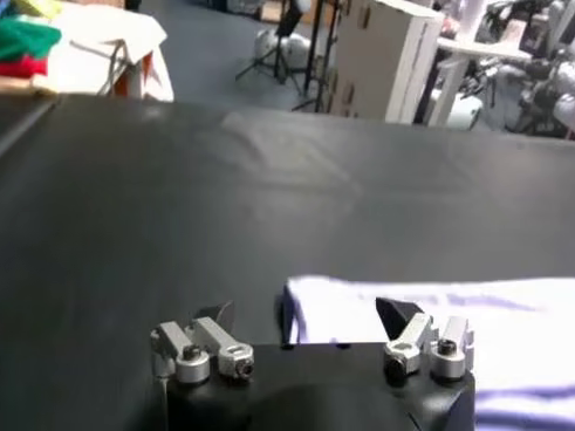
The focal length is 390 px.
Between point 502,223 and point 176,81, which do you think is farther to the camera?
point 176,81

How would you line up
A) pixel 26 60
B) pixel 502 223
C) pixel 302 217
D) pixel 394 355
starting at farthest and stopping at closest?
pixel 26 60 > pixel 502 223 > pixel 302 217 > pixel 394 355

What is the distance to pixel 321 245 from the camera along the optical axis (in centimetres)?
33.2

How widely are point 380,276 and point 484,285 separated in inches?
3.40

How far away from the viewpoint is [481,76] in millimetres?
2103

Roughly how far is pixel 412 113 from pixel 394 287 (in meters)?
1.186

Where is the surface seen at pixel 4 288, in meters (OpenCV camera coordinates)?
(-0.184, 0.048, 0.250)

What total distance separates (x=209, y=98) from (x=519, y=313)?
2706 millimetres

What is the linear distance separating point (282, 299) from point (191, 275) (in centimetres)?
6.9

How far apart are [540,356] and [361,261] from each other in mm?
139

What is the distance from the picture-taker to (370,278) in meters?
0.308

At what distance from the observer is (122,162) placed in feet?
1.296

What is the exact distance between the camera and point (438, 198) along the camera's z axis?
427mm

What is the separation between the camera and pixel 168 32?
4103mm

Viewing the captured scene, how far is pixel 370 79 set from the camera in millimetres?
1454

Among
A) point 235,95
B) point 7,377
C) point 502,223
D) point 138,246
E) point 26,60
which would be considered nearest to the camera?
point 7,377

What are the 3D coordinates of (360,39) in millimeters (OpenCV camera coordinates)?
(294, -710, 1544)

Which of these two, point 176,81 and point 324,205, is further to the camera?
point 176,81

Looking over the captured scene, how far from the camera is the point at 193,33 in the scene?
166.34 inches

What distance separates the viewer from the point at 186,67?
324.5 centimetres

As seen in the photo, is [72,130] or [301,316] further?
[72,130]

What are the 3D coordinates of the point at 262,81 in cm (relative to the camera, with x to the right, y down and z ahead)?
(-20.4, -112.4, 323.1)

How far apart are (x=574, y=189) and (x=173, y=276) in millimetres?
518
